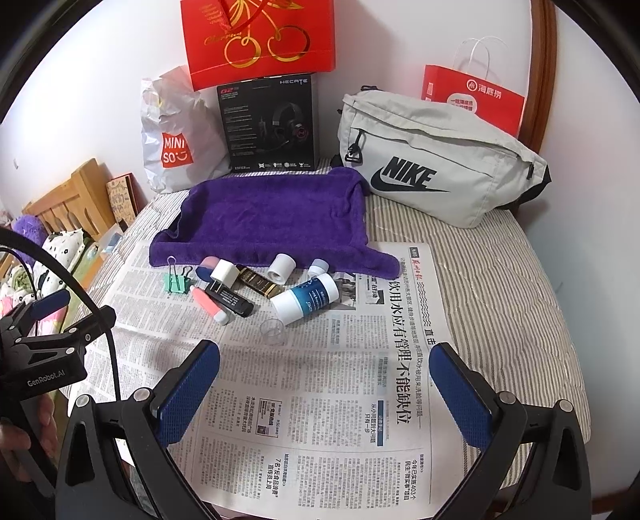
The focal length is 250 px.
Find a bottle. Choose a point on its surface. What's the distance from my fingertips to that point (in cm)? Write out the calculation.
Where the fingertips would meet: pixel (327, 339), depth ~ 12.9 cm
Bottle: pixel (316, 293), depth ~ 27.8 cm
Forward = object depth - fingertip depth = 27.8 - 12.9 = 14.9 cm
Right of the fingertips ~ -1.1 cm
Down from the fingertips ~ -1.2 cm
Total distance = sqrt(forward**2 + right**2 + down**2) = sqrt(14.9**2 + (-1.1)**2 + (-1.2)**2) = 15.0 cm
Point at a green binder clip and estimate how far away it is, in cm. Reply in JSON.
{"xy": [176, 284], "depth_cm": 31.7}
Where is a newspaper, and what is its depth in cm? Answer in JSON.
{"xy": [332, 423], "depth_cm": 21.0}
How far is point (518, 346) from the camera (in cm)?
24.6
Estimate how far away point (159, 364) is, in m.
0.24
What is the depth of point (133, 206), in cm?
69.7
